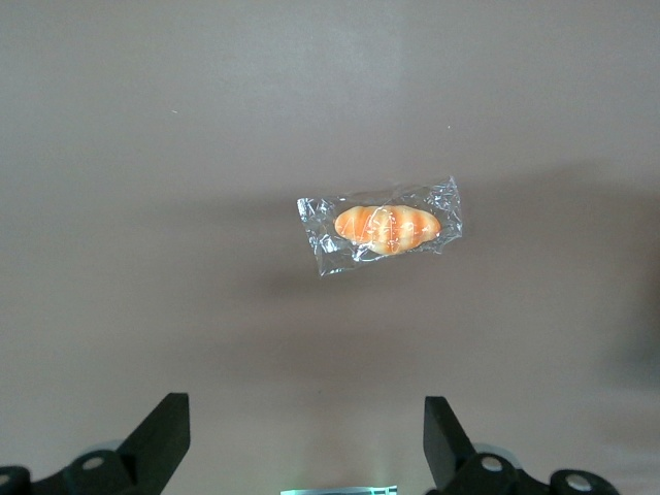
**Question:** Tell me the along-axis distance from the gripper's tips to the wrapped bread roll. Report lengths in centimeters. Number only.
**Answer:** 33.8

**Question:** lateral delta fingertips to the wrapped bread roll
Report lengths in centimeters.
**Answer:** right: 8.2

